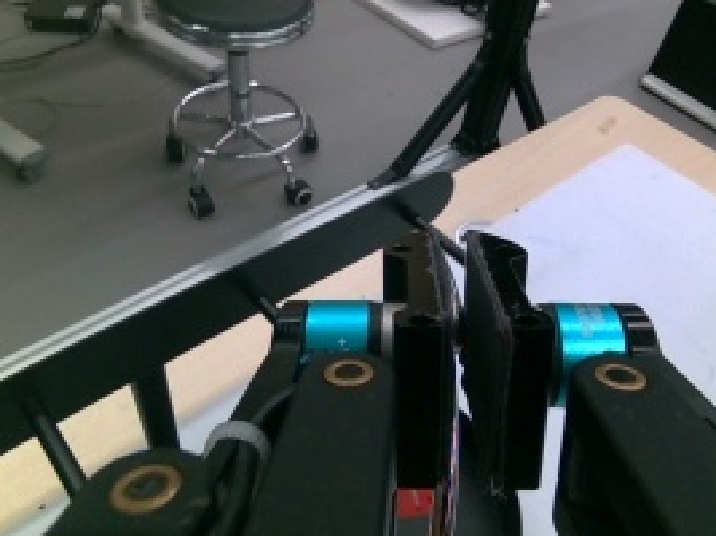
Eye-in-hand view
As seen in the photo, which lies farther from the camera: the point at (178, 344) or the point at (371, 127)?
Answer:
The point at (371, 127), by depth.
Give me the depth of the point at (135, 205). I need it in feet.
Answer:
The depth is 5 ft.
Is the point at (679, 221) or the point at (489, 138) the nearer one?
Answer:
The point at (679, 221), I think.
Hey, which is nearer the camera, the point at (580, 33) or the point at (433, 191)?
Answer:
The point at (433, 191), I think.
How far are the point at (371, 127) and the point at (679, 221) from each other, in feet?
Answer:
I get 4 ft.
Estimate how far the point at (433, 191) lies from the point at (580, 33) in the physical scene. I need it in feet.
Answer:
Estimated: 8 ft.
Can you estimate how far the point at (178, 344) is from the point at (135, 205), in feet?
Answer:
About 4 ft apart.
